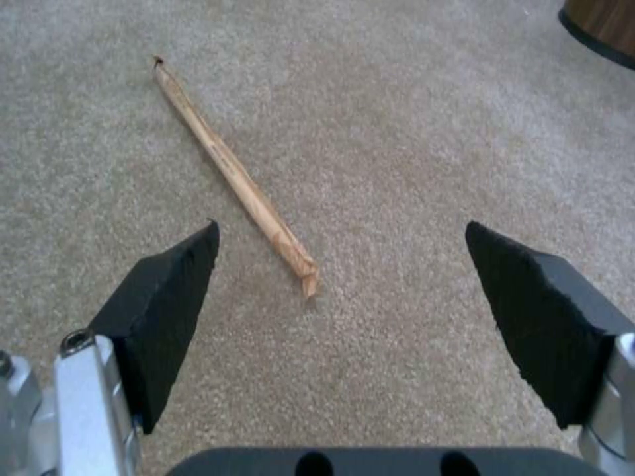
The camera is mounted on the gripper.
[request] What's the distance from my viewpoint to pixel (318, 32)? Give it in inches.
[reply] Its depth is about 18.9 inches.
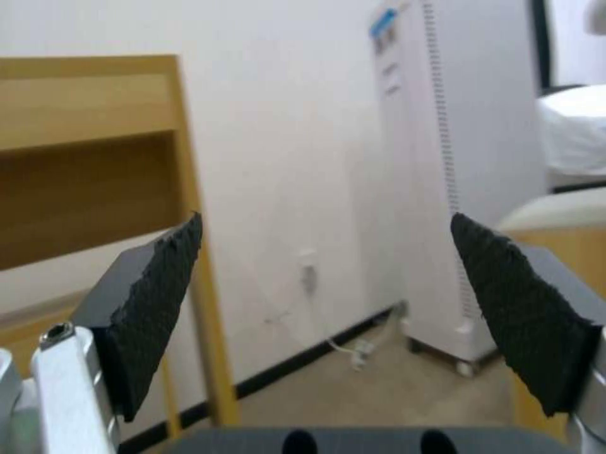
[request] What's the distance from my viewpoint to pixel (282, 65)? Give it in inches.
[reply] Its depth is about 55.8 inches.
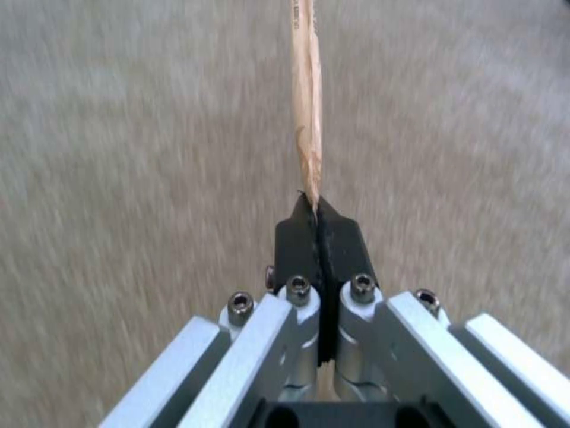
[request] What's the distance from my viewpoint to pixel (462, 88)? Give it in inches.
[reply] Its depth is about 12.2 inches.
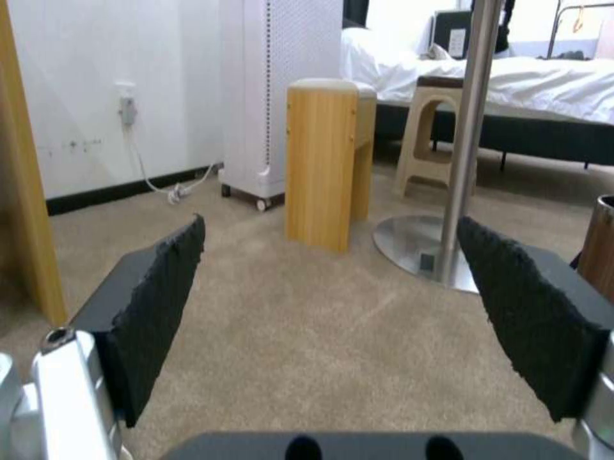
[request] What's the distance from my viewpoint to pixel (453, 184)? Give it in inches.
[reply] Its depth is about 41.5 inches.
